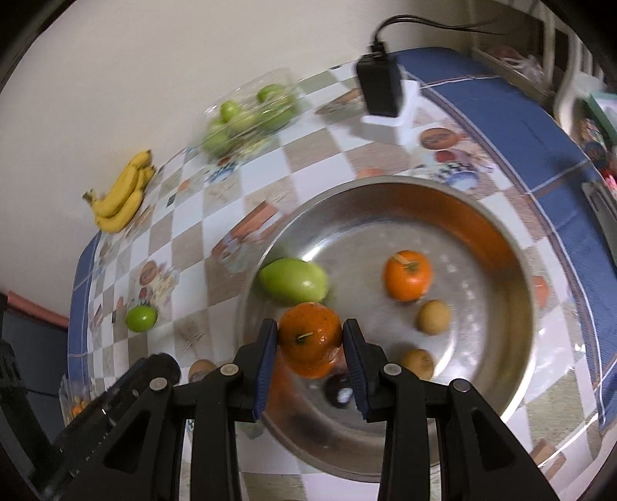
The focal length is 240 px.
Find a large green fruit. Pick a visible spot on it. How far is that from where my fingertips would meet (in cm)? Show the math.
Where the fingertips would meet: pixel (309, 330), depth ≈ 12.9 cm
Large green fruit: pixel (294, 280), depth ≈ 17.7 cm
Forward = object depth - fingertip depth = 17.7 - 12.9 = 4.8 cm
Right of the fingertips ≈ -1.1 cm
Down from the fingertips ≈ -2.5 cm
Straight-line distance = √(forward² + right² + down²) = √(4.8² + (-1.1)² + (-2.5)²) = 5.5 cm
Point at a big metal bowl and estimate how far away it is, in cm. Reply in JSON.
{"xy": [350, 228], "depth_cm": 20.8}
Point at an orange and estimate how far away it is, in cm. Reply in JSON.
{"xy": [408, 272], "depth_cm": 15.1}
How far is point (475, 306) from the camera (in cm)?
15.0
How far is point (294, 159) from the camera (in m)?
0.275
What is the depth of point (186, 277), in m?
0.274
